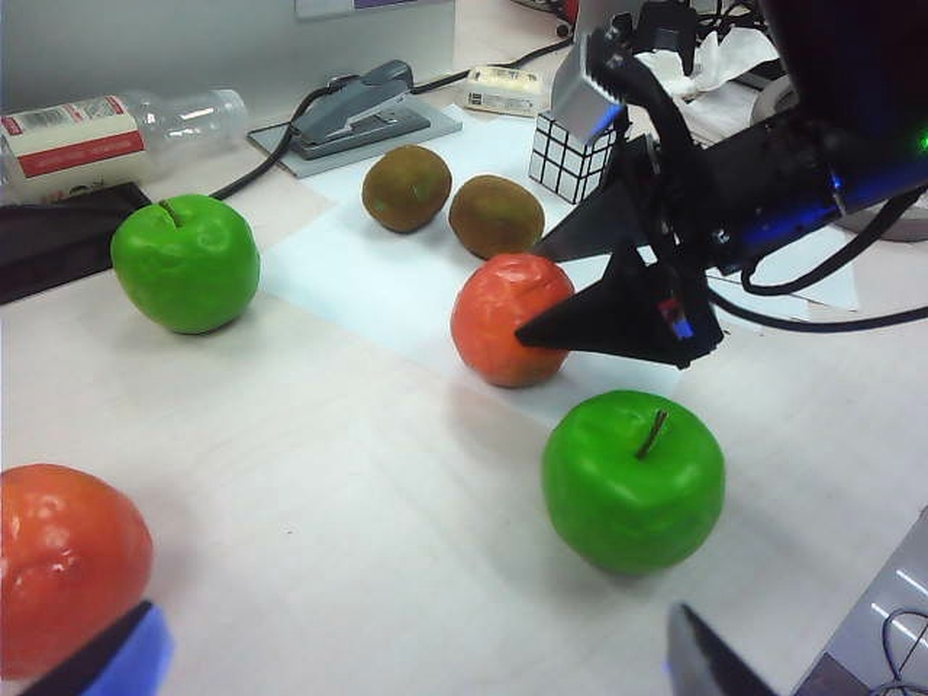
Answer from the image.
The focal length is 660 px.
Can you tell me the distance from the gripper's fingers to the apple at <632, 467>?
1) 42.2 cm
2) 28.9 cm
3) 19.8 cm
3) 19.8 cm
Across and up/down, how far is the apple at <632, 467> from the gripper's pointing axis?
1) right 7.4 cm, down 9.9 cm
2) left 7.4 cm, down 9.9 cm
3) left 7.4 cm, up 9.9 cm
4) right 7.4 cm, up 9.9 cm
1) right 7.4 cm, down 9.9 cm
